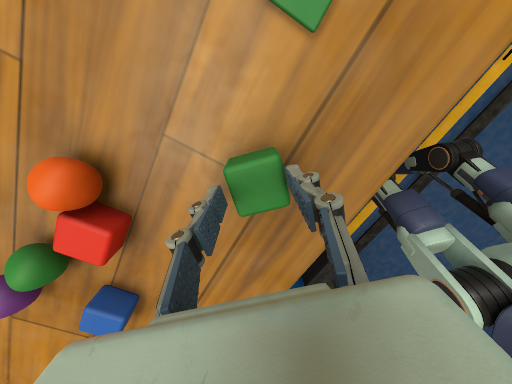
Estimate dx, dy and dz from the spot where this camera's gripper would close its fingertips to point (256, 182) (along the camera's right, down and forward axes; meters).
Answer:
(0.001, -0.013, 0.018)

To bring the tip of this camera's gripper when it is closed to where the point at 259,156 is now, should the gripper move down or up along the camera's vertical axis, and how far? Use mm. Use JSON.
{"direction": "up", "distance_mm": 38}

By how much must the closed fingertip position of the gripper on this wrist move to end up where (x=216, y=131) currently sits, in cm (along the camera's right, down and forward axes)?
(-4.3, -7.1, 4.0)

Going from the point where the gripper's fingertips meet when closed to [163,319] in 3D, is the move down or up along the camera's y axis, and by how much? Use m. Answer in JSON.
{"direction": "down", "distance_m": 0.034}

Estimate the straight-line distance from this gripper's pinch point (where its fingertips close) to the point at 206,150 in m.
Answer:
0.09

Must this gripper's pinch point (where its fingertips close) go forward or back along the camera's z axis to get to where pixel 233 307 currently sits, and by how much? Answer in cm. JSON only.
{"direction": "back", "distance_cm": 11.9}

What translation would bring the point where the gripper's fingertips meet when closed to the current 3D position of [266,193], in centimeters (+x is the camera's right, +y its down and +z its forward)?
(1.2, -0.2, 2.3)

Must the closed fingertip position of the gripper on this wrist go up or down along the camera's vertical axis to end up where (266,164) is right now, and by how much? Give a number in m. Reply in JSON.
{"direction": "up", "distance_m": 0.029}

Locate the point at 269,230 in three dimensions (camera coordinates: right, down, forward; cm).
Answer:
(1.9, 5.5, 26.7)

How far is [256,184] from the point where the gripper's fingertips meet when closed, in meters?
0.02

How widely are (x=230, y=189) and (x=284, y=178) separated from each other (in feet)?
0.18

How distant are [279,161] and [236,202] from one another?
0.202 feet

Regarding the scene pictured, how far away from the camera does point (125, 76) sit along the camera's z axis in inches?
7.41

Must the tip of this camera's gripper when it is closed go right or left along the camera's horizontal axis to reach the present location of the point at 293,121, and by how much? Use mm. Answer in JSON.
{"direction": "right", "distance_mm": 42}

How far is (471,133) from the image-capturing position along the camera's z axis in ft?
3.38

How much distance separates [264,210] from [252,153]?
0.210 ft

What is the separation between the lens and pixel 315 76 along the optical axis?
7.46 inches

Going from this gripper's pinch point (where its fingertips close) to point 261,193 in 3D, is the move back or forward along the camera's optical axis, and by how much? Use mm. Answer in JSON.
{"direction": "forward", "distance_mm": 23}

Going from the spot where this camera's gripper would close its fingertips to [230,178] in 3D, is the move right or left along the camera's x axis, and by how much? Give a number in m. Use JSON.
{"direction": "left", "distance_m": 0.024}

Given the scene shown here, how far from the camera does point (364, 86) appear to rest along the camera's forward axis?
0.19 meters
